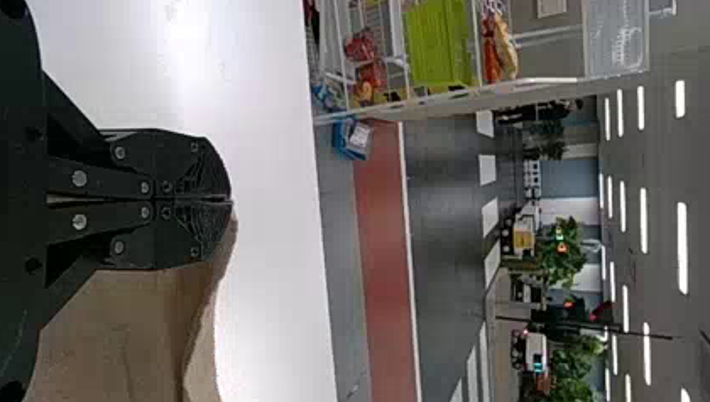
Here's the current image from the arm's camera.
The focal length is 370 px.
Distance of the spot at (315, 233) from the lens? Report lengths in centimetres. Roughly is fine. 58
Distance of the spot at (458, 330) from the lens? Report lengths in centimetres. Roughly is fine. 478
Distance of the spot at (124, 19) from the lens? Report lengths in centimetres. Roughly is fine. 34
